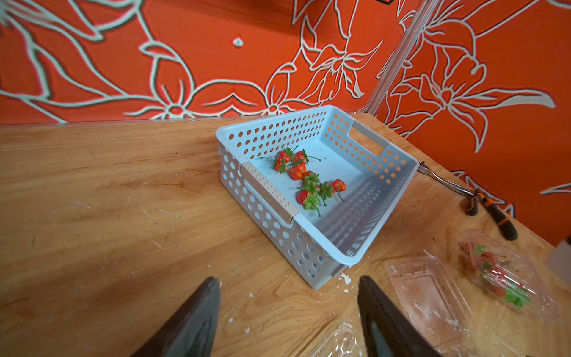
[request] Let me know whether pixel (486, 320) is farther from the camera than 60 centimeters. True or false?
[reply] false
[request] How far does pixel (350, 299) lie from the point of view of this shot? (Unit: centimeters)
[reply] 23.3 centimeters
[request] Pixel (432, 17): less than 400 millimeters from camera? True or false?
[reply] false
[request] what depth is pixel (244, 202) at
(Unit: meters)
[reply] 0.263 meters
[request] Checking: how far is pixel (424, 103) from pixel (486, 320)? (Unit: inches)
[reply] 23.6 inches
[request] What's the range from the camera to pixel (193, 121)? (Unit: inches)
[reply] 15.2 inches
